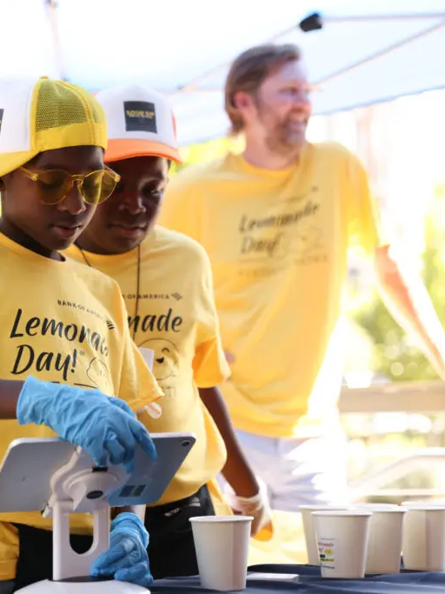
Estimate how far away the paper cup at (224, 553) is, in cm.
152.1
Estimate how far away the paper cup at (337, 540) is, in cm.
163.1
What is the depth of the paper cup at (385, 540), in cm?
170.4
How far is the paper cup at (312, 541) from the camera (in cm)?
181.0
